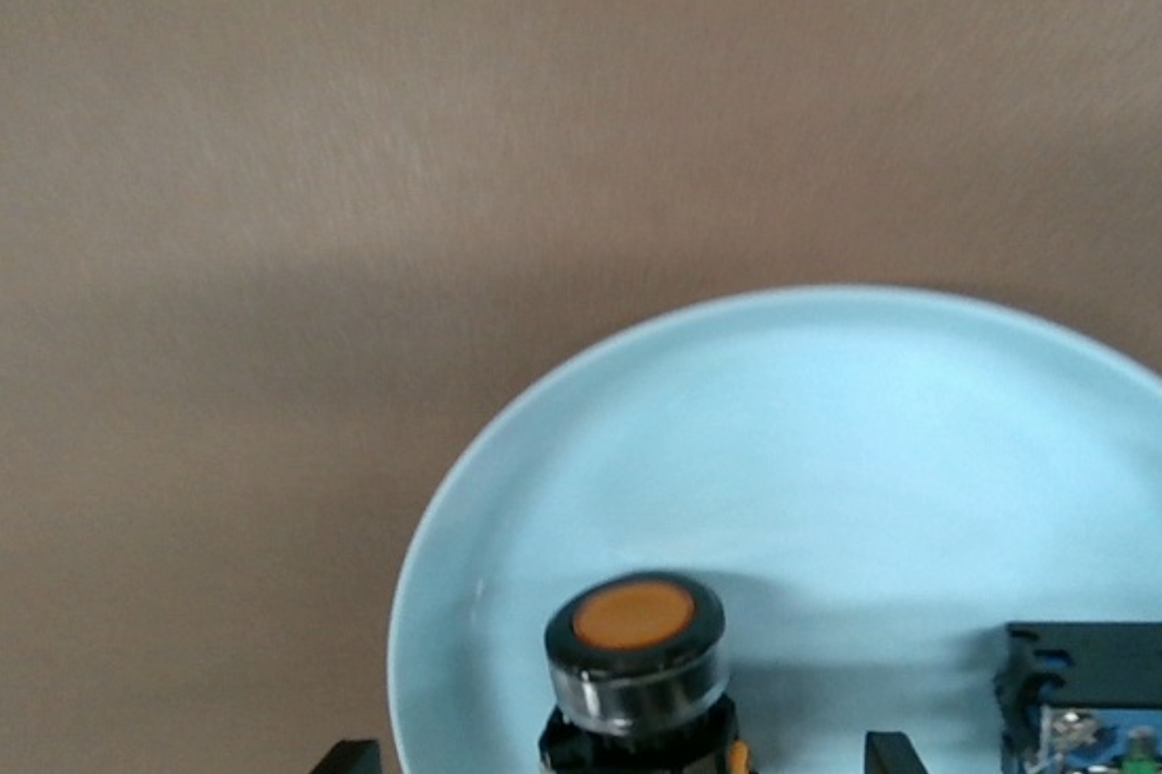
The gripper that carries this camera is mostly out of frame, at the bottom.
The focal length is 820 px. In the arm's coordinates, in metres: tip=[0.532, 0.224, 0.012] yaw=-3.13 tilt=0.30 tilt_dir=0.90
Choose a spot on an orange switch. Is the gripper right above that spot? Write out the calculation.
Orange switch: pixel (642, 762)
Where the gripper would land: (630, 754)
Offset right in the picture ≈ 0.004 m
Offset up in the picture ≈ 0.005 m
Picture right, in the arm's axes = (cos(yaw), sin(yaw)) = (cos(-3.13), sin(-3.13)) = (-1.000, -0.012)
Picture up, in the arm's axes = (-sin(yaw), cos(yaw)) = (0.012, -1.000)
Move = offset right × picture right + offset up × picture up = 0.004 × (-1.000, -0.012) + 0.005 × (0.012, -1.000) = (-0.004, -0.005) m
New position = tip + move = (0.532, 0.224) + (-0.004, -0.005) = (0.528, 0.219) m
Length of the move = √((-0.004)² + (-0.005)²) = 0.006 m
Lined up (within 0.02 m)? 0.006 < 0.02, so yes
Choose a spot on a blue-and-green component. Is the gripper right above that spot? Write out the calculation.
Blue-and-green component: pixel (1125, 758)
Where the gripper would land: (630, 754)
Offset right in the picture ≈ 0.089 m
Offset up in the picture ≈ 0.014 m
Picture right, in the arm's axes = (cos(yaw), sin(yaw)) = (cos(-3.13), sin(-3.13)) = (-1.000, -0.012)
Picture up, in the arm's axes = (-sin(yaw), cos(yaw)) = (0.012, -1.000)
Move = offset right × picture right + offset up × picture up = 0.089 × (-1.000, -0.012) + 0.014 × (0.012, -1.000) = (-0.089, -0.015) m
New position = tip + move = (0.532, 0.224) + (-0.089, -0.015) = (0.443, 0.209) m
Length of the move = √((-0.089)² + (-0.015)²) = 0.090 m
Lined up (within 0.02 m)? 0.090 ≥ 0.02, so no
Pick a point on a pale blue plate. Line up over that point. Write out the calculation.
Pale blue plate: pixel (844, 418)
Where the gripper would land: (630, 754)
Offset right in the picture ≈ 0.039 m
Offset up in the picture ≈ 0.066 m
Picture right, in the arm's axes = (cos(yaw), sin(yaw)) = (cos(-3.13), sin(-3.13)) = (-1.000, -0.012)
Picture up, in the arm's axes = (-sin(yaw), cos(yaw)) = (0.012, -1.000)
Move = offset right × picture right + offset up × picture up = 0.039 × (-1.000, -0.012) + 0.066 × (0.012, -1.000) = (-0.038, -0.066) m
New position = tip + move = (0.532, 0.224) + (-0.038, -0.066) = (0.494, 0.158) m
Length of the move = √((-0.038)² + (-0.066)²) = 0.076 m
Lined up to begin with (within 0.02 m)? 0.076 ≥ 0.02, so no
